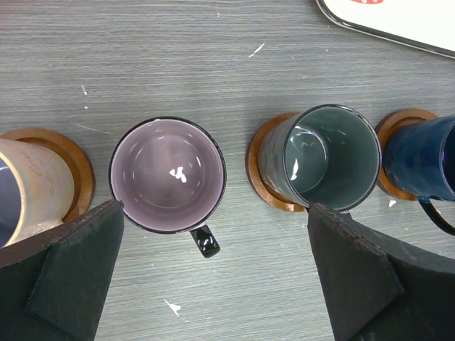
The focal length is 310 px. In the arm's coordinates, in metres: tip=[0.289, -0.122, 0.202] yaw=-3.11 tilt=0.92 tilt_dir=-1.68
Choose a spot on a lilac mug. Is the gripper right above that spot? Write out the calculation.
Lilac mug: pixel (167, 170)
Where the gripper would land: (186, 192)
Error right in the image ≈ -0.019 m
Error up in the image ≈ 0.022 m
Image right, in the arm's axes = (cos(yaw), sin(yaw)) = (cos(-3.11), sin(-3.11)) = (-1.000, -0.032)
Image up, in the arm's axes = (-sin(yaw), cos(yaw)) = (0.032, -1.000)
Move = error right × image right + error up × image up = -0.019 × (-1.000, -0.032) + 0.022 × (0.032, -1.000) = (0.020, -0.021) m
New position = tip + move = (0.289, -0.122) + (0.020, -0.021) = (0.309, -0.143) m
Distance to move = √(0.020² + (-0.021)²) = 0.029 m
Lined up (within 0.02 m)? 0.029 ≥ 0.02, so no
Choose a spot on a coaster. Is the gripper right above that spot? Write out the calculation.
Coaster: pixel (42, 137)
Where the gripper would land: (186, 192)
Error right in the image ≈ -0.138 m
Error up in the image ≈ 0.052 m
Image right, in the arm's axes = (cos(yaw), sin(yaw)) = (cos(-3.11), sin(-3.11)) = (-1.000, -0.032)
Image up, in the arm's axes = (-sin(yaw), cos(yaw)) = (0.032, -1.000)
Move = error right × image right + error up × image up = -0.138 × (-1.000, -0.032) + 0.052 × (0.032, -1.000) = (0.140, -0.048) m
New position = tip + move = (0.289, -0.122) + (0.140, -0.048) = (0.429, -0.170) m
Distance to move = √(0.140² + (-0.048)²) = 0.148 m
Lined up (within 0.02 m)? 0.148 ≥ 0.02, so no
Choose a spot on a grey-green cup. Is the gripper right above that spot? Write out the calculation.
Grey-green cup: pixel (319, 152)
Where the gripper would land: (186, 192)
Error right in the image ≈ 0.144 m
Error up in the image ≈ 0.042 m
Image right, in the arm's axes = (cos(yaw), sin(yaw)) = (cos(-3.11), sin(-3.11)) = (-1.000, -0.032)
Image up, in the arm's axes = (-sin(yaw), cos(yaw)) = (0.032, -1.000)
Move = error right × image right + error up × image up = 0.144 × (-1.000, -0.032) + 0.042 × (0.032, -1.000) = (-0.143, -0.047) m
New position = tip + move = (0.289, -0.122) + (-0.143, -0.047) = (0.146, -0.169) m
Distance to move = √((-0.143)² + (-0.047)²) = 0.151 m
Lined up (within 0.02 m)? 0.151 ≥ 0.02, so no
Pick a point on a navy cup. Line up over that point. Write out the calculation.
Navy cup: pixel (451, 158)
Where the gripper would land: (186, 192)
Error right in the image ≈ 0.298 m
Error up in the image ≈ 0.038 m
Image right, in the arm's axes = (cos(yaw), sin(yaw)) = (cos(-3.11), sin(-3.11)) = (-1.000, -0.032)
Image up, in the arm's axes = (-sin(yaw), cos(yaw)) = (0.032, -1.000)
Move = error right × image right + error up × image up = 0.298 × (-1.000, -0.032) + 0.038 × (0.032, -1.000) = (-0.297, -0.048) m
New position = tip + move = (0.289, -0.122) + (-0.297, -0.048) = (-0.008, -0.170) m
Distance to move = √((-0.297)² + (-0.048)²) = 0.301 m
Lined up to begin with (within 0.02 m)? 0.301 ≥ 0.02, so no
